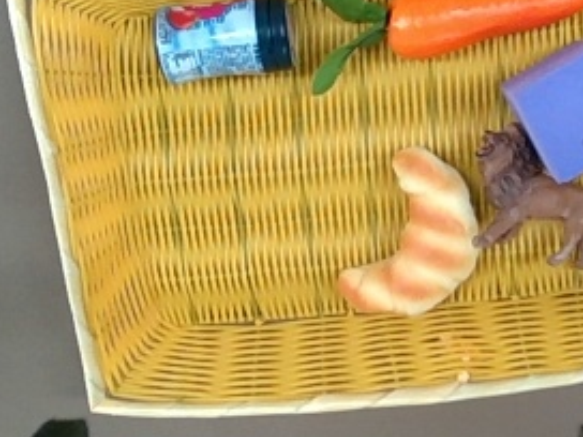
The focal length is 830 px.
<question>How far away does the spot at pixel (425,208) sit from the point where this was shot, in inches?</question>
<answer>about 20.5 inches</answer>
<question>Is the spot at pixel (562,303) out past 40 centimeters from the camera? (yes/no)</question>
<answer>yes</answer>
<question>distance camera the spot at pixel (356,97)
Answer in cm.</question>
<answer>about 53.6 centimeters</answer>
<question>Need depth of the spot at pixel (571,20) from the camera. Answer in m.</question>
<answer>about 0.503 meters</answer>
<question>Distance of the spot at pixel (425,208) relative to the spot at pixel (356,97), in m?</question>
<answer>about 0.085 meters</answer>
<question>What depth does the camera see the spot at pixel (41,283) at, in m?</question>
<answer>about 0.605 meters</answer>
